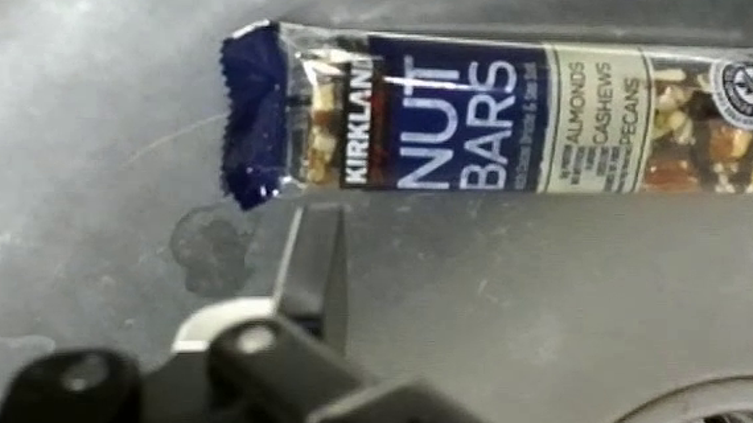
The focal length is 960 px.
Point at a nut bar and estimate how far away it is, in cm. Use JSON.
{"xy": [369, 110], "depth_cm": 20.9}
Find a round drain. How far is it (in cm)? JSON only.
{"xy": [733, 411], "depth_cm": 26.8}
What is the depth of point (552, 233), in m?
0.243
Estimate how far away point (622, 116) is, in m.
0.213
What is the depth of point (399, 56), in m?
0.210
